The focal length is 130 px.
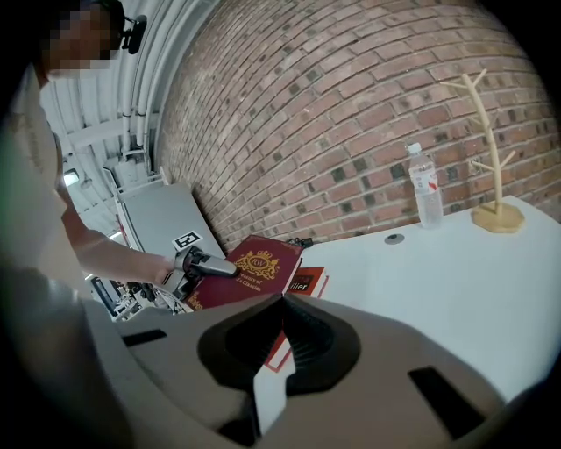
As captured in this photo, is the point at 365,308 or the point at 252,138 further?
the point at 252,138

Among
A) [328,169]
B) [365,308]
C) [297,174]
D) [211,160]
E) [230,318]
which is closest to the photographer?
[230,318]

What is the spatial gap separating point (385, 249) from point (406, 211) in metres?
0.165

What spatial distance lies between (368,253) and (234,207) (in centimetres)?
74.0

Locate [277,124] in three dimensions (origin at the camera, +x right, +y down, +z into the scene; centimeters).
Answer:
(-2.2, -40.5, 43.3)

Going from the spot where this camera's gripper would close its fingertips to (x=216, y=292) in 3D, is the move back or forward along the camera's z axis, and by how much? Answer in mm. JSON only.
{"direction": "forward", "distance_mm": 107}

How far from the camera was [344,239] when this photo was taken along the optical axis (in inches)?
18.82

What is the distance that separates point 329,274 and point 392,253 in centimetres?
17.5

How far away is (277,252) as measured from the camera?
0.280 meters

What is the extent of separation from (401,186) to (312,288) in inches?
15.64

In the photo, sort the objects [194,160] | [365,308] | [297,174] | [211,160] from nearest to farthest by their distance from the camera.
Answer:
[365,308] < [297,174] < [211,160] < [194,160]

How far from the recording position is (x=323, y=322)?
0.061m

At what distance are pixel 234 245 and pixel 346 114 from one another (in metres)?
1.030

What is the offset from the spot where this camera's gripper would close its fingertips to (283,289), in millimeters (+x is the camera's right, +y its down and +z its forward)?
(8, 49, 105)

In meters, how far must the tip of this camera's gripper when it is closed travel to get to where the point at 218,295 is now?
0.162

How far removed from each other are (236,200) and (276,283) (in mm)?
653

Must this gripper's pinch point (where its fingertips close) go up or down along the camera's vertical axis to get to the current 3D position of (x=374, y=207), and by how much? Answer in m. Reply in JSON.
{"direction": "up", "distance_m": 0.126}

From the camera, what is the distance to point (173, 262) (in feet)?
0.776

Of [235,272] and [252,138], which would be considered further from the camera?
[252,138]

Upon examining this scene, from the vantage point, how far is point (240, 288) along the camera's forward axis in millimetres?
218

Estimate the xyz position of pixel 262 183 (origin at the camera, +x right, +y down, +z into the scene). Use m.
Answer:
(-0.097, -0.213, 0.599)

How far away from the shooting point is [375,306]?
19.0cm

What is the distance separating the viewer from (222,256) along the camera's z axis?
1016 mm

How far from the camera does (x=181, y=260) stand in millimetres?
223

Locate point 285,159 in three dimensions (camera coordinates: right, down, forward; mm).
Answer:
(9, -276, 486)

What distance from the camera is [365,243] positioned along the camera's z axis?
0.387 meters
